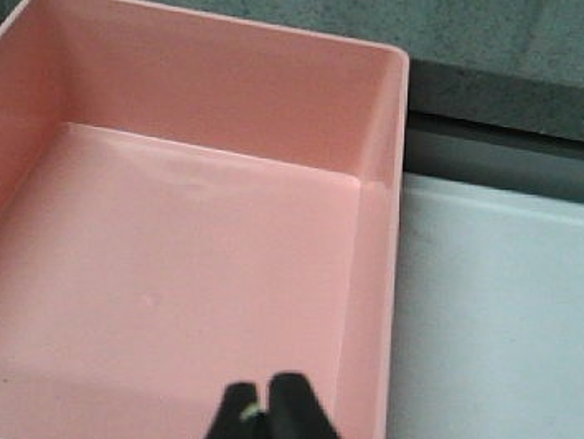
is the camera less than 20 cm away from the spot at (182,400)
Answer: no
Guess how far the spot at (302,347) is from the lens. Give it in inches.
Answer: 17.9
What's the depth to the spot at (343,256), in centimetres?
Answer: 51.2
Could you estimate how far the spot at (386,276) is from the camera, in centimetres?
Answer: 37.5
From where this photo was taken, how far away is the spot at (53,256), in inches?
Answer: 18.6
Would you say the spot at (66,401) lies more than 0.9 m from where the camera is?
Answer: no
